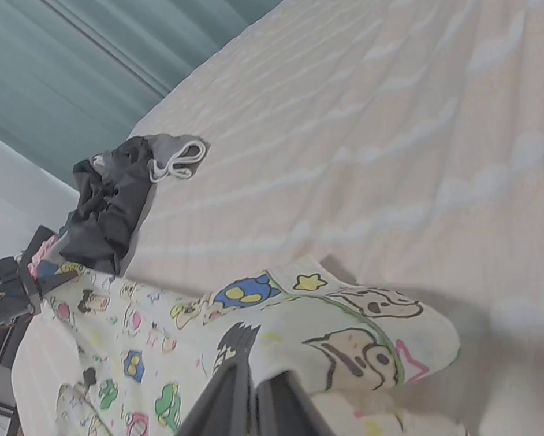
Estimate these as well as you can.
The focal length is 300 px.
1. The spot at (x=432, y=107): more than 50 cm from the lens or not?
No.
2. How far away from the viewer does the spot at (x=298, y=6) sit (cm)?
70.0 cm.
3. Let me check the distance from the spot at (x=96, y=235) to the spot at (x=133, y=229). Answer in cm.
9.8 cm.
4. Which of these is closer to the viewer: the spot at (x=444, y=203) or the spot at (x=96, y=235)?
The spot at (x=444, y=203).
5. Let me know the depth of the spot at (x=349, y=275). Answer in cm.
21.4 cm.
